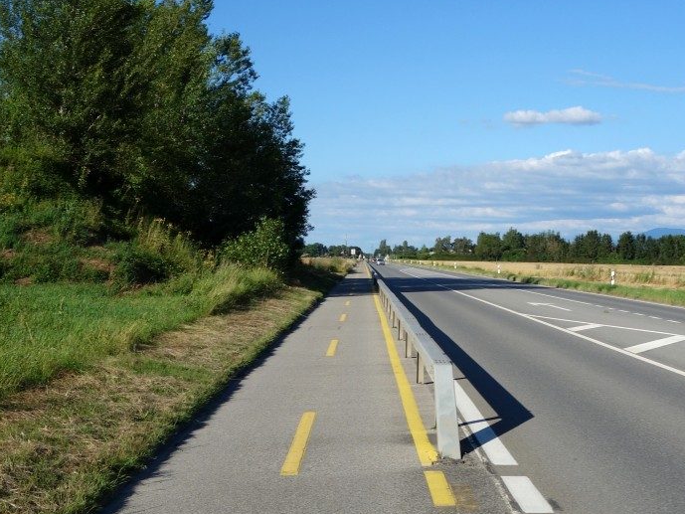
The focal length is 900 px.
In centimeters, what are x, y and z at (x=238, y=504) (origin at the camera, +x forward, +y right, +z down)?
(647, -71, 170)

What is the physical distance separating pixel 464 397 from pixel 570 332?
32.9 feet

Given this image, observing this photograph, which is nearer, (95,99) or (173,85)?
(95,99)

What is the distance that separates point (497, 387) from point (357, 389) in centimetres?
184

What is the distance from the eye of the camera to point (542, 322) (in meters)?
23.2

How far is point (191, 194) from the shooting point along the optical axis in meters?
40.8

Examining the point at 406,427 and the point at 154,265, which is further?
the point at 154,265

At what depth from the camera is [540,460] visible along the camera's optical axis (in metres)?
7.61

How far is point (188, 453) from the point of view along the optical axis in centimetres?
822

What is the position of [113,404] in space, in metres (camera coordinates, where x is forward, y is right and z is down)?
(9.77, -2.35, 1.52)

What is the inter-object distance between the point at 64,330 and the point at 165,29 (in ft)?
103

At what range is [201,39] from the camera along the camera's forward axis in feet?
146

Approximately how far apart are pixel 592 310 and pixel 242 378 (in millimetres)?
17798

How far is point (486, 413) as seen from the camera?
9.90 meters

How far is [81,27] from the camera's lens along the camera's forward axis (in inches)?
1220

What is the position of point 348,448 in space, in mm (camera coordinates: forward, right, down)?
(8224, 67, 1705)

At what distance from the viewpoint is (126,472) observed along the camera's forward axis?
743 cm

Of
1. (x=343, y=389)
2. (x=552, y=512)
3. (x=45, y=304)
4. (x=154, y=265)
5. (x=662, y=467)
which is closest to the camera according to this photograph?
(x=552, y=512)

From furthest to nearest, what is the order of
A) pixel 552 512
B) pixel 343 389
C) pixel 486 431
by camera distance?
pixel 343 389 > pixel 486 431 > pixel 552 512

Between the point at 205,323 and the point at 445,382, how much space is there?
36.7 ft

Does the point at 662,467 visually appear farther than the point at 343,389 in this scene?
No

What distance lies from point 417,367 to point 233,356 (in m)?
3.07

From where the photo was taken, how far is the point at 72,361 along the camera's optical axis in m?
11.1
